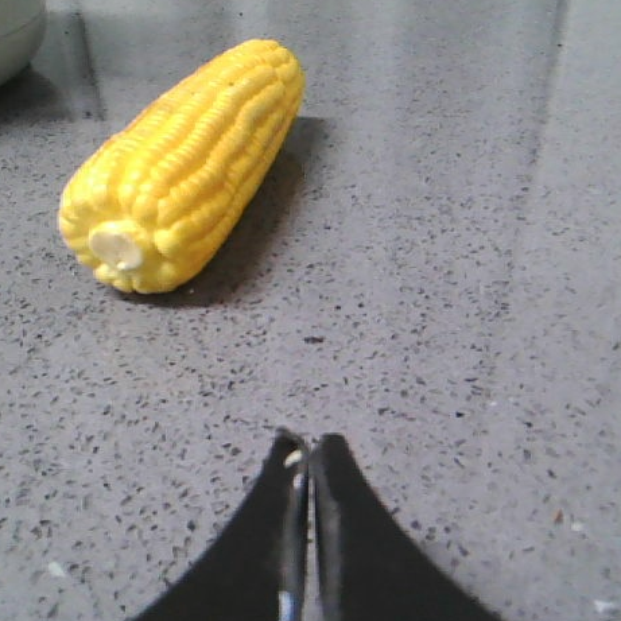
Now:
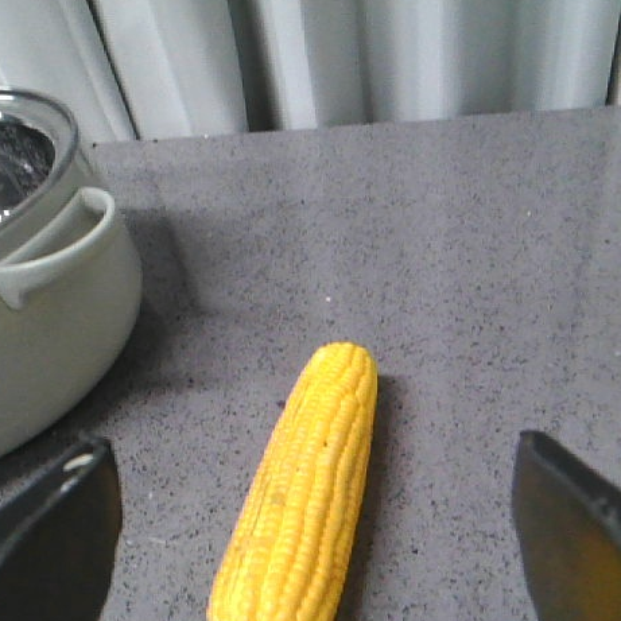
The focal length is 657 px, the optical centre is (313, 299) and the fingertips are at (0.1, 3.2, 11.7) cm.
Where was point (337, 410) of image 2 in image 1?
[251, 68]
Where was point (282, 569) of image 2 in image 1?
[159, 147]
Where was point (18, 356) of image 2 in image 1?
out of view
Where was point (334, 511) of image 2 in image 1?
[234, 135]
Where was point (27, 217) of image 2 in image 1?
out of view
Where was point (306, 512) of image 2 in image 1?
[198, 119]
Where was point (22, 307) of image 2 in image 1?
out of view
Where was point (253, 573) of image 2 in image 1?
[122, 149]
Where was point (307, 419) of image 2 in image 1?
[214, 68]
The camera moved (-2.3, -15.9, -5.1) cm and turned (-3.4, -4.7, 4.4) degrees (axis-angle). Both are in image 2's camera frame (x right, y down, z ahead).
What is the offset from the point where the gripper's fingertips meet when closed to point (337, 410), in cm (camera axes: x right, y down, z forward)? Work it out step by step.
Same point in image 1: (251, 68)
Lens distortion: small
Corrected for the turn = (251, 68) rotated by (3.4, 4.7, -4.4) degrees = (285, 28)
Parallax in y = 28 - 410 = -382 px
Pixels from centre = 28 - 299 = -271 px
Depth = (focal length * move down - pixels from centre * move ahead) / parallax = (657 * (-15.9) - (-271) * (-5.1)) / (-382) = (-10446.3 - 1382.1) / (-382) = -11828.4 / (-382) = 31.0 cm
Right of the camera = (x - centre x) * depth / focal length = (337 - 313) * 31.0 / 657 = 1.1 cm
Down from the camera = (y - centre y) * depth / focal length = (410 - 299) * 31.0 / 657 = 5.2 cm
Offset = (right, down, depth) - fingertips = (1.1, 5.2, 31.0) - (0.1, 3.2, 11.7) = (1.0, 2.0, 19.3) cm
Would closing now pinch that exact spot? no
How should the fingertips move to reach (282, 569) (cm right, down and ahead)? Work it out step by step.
Same point in image 1: (159, 147)
Lens distortion: small
Corrected for the turn = (159, 147) rotated by (3.4, 4.7, -4.4) degrees = (200, 118)
Parallax in y = 118 - 569 = -451 px
Pixels from centre = 118 - 299 = -181 px
Depth = (focal length * move down - pixels from centre * move ahead) / parallax = (657 * (-15.9) - (-181) * (-5.1)) / (-451) = (-10446.3 - 923.1) / (-451) = -11369.4 / (-451) = 25.2 cm
Right of the camera = (x - centre x) * depth / focal length = (282 - 313) * 25.2 / 657 = -1.2 cm
Down from the camera = (y - centre y) * depth / focal length = (569 - 299) * 25.2 / 657 = 10.4 cm
Offset = (right, down, depth) - fingertips = (-1.2, 10.4, 25.2) - (0.1, 3.2, 11.7) = (-1.3, 7.2, 13.5) cm
Would closing now pinch that exact spot? no
